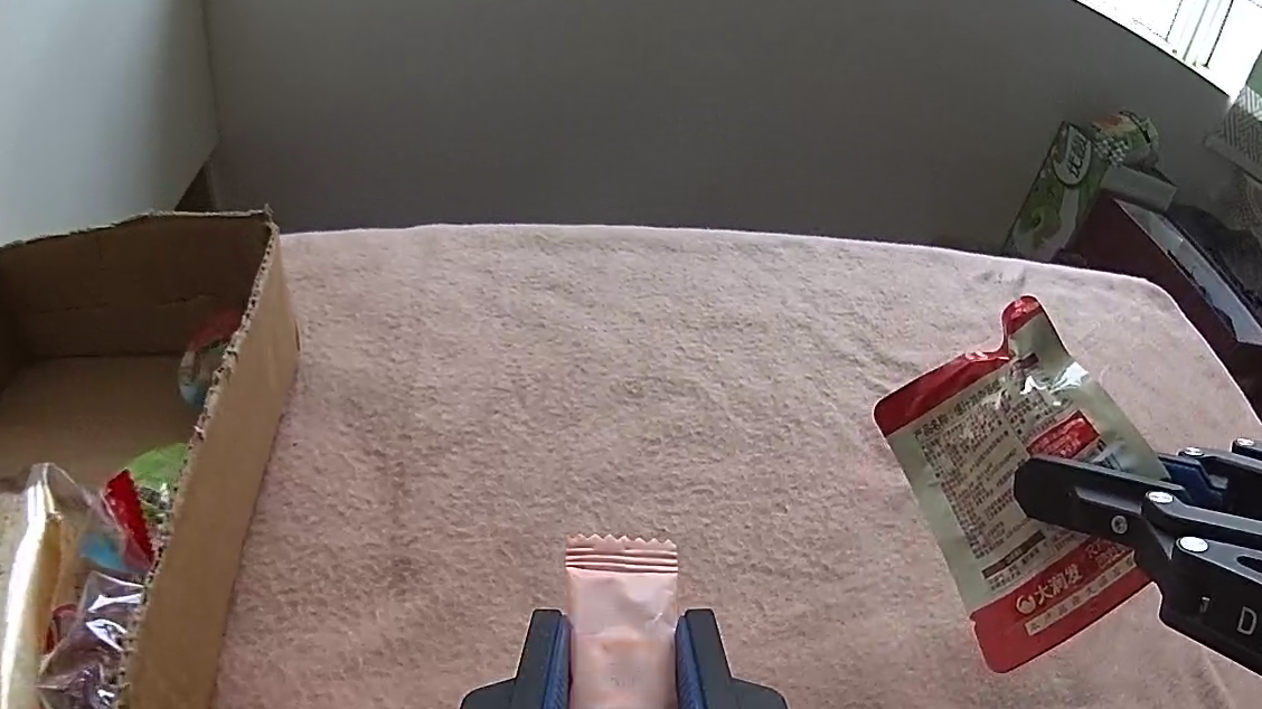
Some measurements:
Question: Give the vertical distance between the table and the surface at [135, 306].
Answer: 1.0 inches

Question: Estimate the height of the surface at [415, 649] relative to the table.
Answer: 0.0 inches

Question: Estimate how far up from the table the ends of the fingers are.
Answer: 2.7 inches

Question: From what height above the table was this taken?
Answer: 7.4 inches

